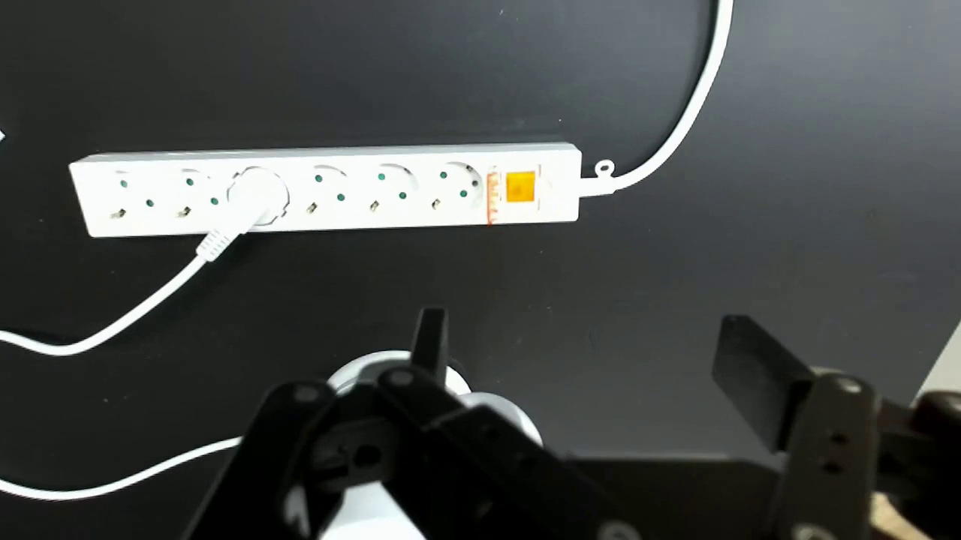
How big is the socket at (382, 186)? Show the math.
Actual span ≈ 32.5 cm
Edges: (78, 196), (580, 180)
Span in pixels = √((580 - 78)² + (196 - 180)²) = 502 px
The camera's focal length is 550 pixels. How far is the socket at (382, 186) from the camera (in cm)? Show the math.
Depth = focal length · actual span / span in pixels = 550 · 32.5 / 502 = 35.6 cm
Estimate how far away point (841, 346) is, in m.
0.48
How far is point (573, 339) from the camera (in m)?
0.46
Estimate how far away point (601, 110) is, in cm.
39.2
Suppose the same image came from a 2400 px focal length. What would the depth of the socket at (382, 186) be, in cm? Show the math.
Depth = focal length · actual span / span in pixels = 2400 · 32.5 / 502 = 155.4 cm
